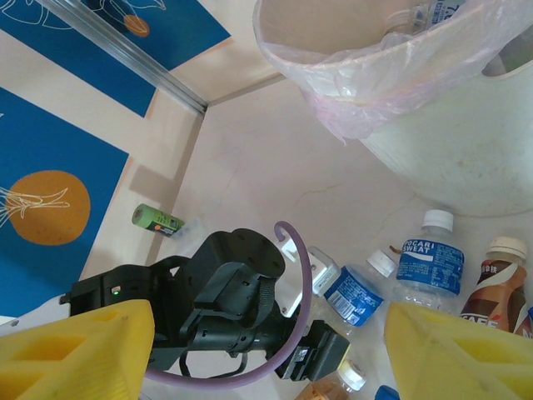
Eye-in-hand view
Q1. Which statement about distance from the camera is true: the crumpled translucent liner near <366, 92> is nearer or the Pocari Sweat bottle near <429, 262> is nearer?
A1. the crumpled translucent liner is nearer

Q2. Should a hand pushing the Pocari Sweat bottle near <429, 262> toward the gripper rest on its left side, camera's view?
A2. no

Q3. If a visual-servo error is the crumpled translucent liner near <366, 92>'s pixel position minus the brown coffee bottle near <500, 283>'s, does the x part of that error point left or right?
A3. left

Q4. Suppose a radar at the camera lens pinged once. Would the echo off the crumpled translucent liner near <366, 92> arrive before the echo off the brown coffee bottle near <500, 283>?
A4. yes

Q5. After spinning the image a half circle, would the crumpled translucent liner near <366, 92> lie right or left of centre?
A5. left

